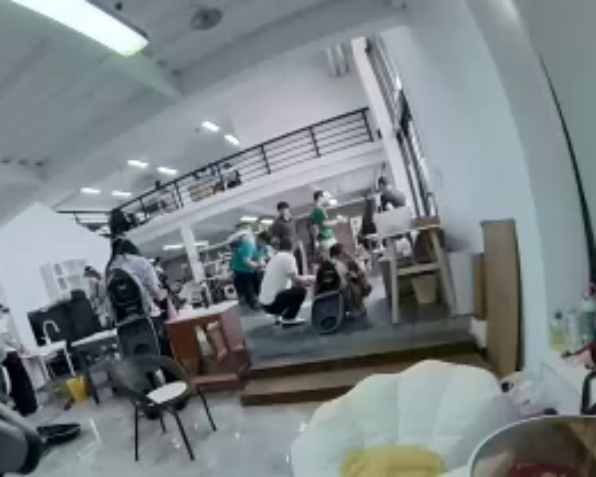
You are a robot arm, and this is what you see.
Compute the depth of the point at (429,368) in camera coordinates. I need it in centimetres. 150.4 cm or so.
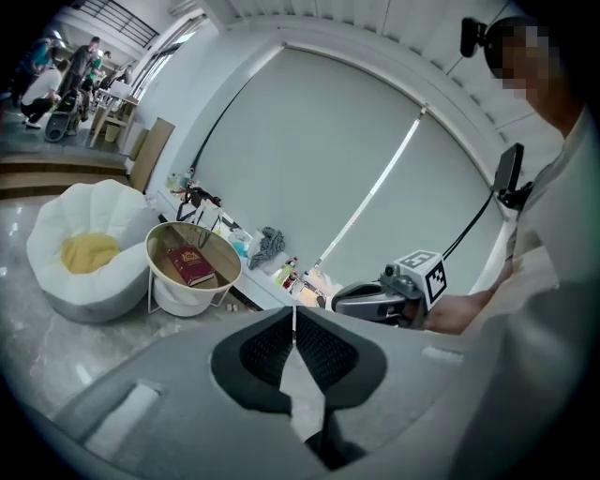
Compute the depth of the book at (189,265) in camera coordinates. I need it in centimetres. 58.0 cm or so.
